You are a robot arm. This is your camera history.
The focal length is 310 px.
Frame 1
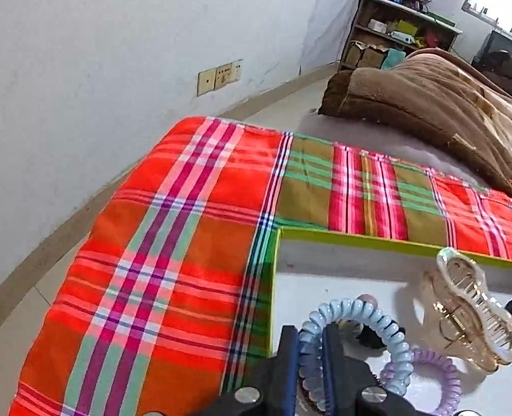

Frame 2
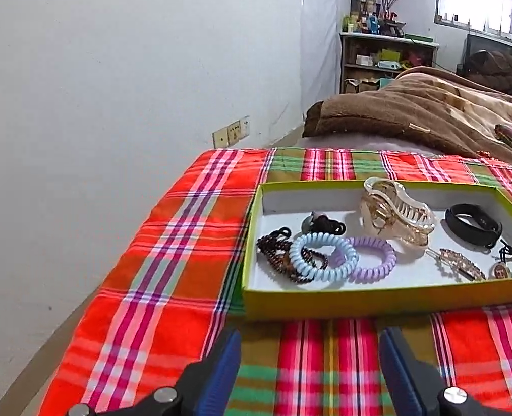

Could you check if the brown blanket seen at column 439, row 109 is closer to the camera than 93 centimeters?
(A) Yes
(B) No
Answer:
(A) Yes
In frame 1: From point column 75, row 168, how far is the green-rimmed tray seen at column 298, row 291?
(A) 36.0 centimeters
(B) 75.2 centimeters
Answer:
(B) 75.2 centimeters
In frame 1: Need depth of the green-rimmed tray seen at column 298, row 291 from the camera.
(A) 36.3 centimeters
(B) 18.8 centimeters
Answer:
(B) 18.8 centimeters
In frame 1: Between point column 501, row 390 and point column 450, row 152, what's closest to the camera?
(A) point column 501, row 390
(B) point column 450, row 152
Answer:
(A) point column 501, row 390
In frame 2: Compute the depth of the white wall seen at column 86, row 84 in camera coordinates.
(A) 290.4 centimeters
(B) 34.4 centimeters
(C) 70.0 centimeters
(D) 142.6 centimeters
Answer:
(C) 70.0 centimeters
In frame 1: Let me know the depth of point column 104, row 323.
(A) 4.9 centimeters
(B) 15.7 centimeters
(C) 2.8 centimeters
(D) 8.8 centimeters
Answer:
(B) 15.7 centimeters
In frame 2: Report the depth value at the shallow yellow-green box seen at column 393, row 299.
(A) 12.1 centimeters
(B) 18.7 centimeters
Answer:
(B) 18.7 centimeters
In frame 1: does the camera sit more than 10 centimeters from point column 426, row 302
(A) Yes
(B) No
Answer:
(A) Yes
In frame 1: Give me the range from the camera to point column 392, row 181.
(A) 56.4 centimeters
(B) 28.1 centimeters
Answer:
(B) 28.1 centimeters
